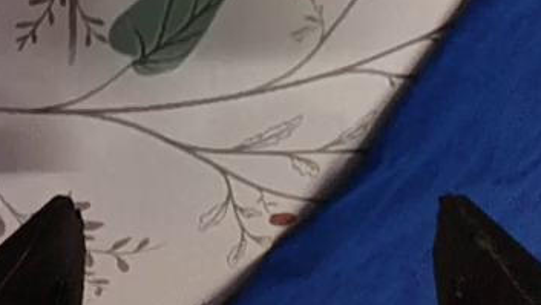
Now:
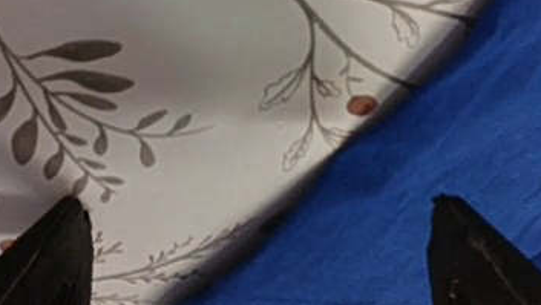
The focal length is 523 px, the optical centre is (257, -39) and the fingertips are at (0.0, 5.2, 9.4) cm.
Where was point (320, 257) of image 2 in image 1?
out of view
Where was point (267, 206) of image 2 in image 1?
[223, 289]
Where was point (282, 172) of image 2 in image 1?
[229, 267]
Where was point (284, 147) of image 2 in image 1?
[225, 252]
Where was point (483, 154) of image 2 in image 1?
[409, 236]
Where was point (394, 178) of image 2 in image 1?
[321, 265]
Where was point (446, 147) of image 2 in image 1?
[365, 240]
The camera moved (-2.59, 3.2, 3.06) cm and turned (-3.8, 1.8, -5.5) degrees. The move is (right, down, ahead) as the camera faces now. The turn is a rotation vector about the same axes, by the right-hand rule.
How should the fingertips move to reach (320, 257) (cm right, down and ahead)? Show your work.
Same point in image 1: out of view, so can't triangulate
Depth ≈ 12.3 cm
Right of the camera ≈ 1.7 cm
Down from the camera ≈ 7.9 cm
From the fingertips = (right, down, depth) - fingertips = (1.7, 7.9, 12.3) - (0.0, 5.2, 9.4) = (1.7, 2.7, 2.9) cm
Between the fingers? no
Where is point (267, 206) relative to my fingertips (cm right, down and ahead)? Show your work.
Same point in image 1: (223, 289)
Lens distortion: too large to triangulate
Depth ≈ 11.0 cm
Right of the camera ≈ 0.2 cm
Down from the camera ≈ 5.6 cm
From the fingertips = (right, down, depth) - fingertips = (0.2, 5.6, 11.0) - (0.0, 5.2, 9.4) = (0.2, 0.4, 1.6) cm
Between the fingers? maybe
